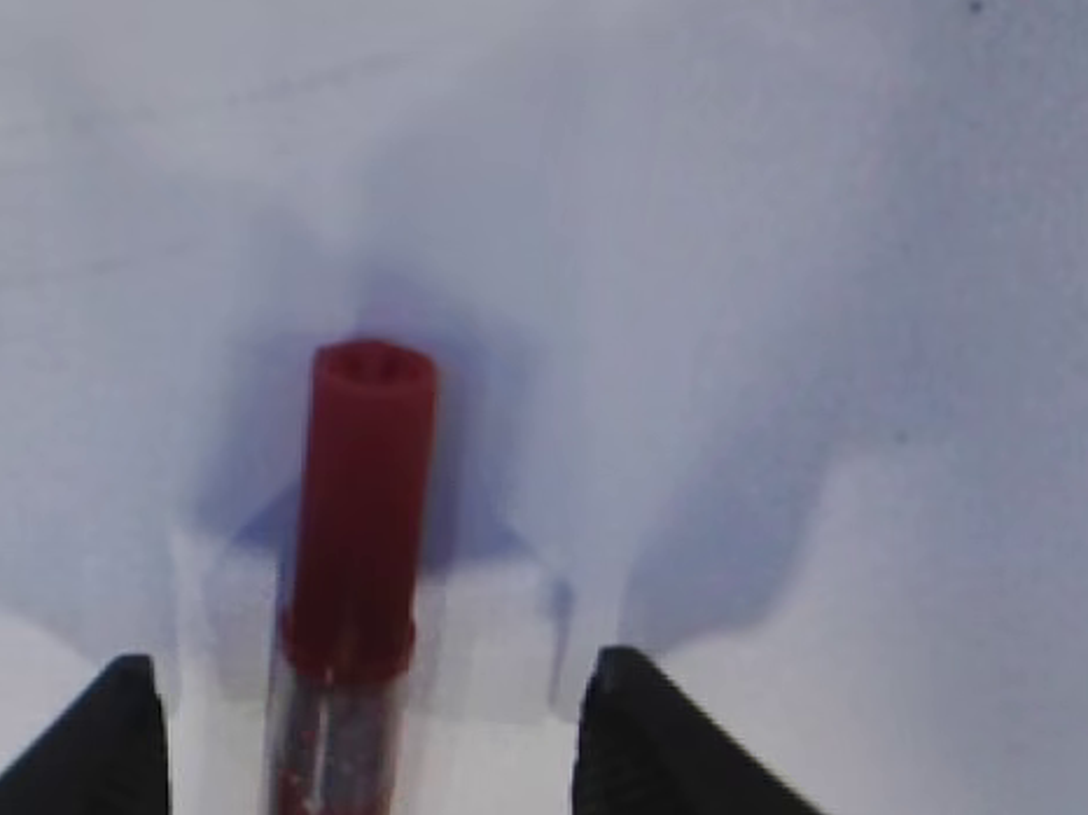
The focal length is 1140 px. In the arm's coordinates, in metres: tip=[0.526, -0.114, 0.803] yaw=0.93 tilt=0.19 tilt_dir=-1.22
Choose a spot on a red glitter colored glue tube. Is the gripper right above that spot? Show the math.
Red glitter colored glue tube: at (344, 725)
Where the gripper would land: (365, 685)
Gap right in the image ≈ -0.002 m
Gap up in the image ≈ 0.001 m
Image right, in the arm's axes = (cos(yaw), sin(yaw)) = (cos(0.93), sin(0.93)) = (0.598, 0.802)
Image up, in the arm's axes = (-sin(yaw), cos(yaw)) = (-0.802, 0.598)
Move = gap right · image right + gap up · image up = -0.002 · (0.598, 0.802) + 0.001 · (-0.802, 0.598) = (-0.002, -0.001) m
Target = tip + move = (0.526, -0.114) + (-0.002, -0.001) = (0.524, -0.115) m
Distance to move = √((-0.002)² + (-0.001)²) = 0.002 m
Lined up (within 0.02 m)? 0.002 < 0.02, so yes
